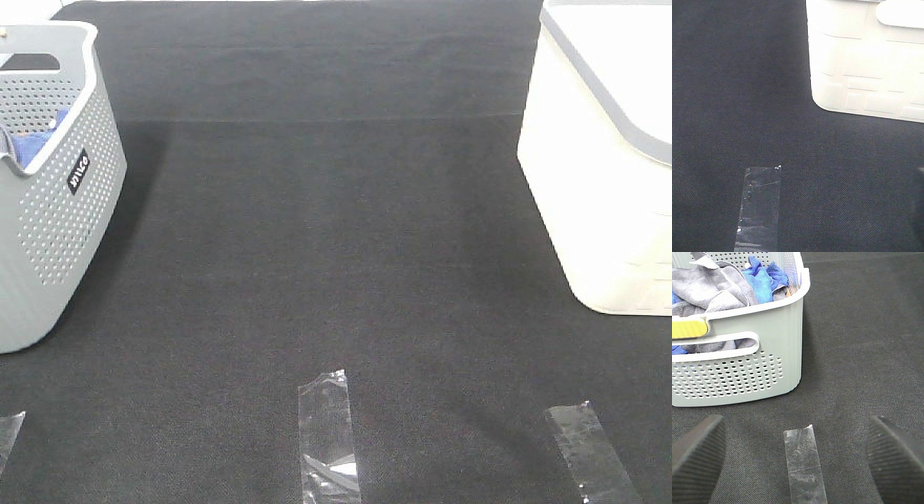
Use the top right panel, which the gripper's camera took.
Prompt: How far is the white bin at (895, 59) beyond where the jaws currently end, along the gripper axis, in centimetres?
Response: 21.7 centimetres.

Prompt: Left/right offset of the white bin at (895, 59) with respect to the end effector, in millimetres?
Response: 114 millimetres to the right.

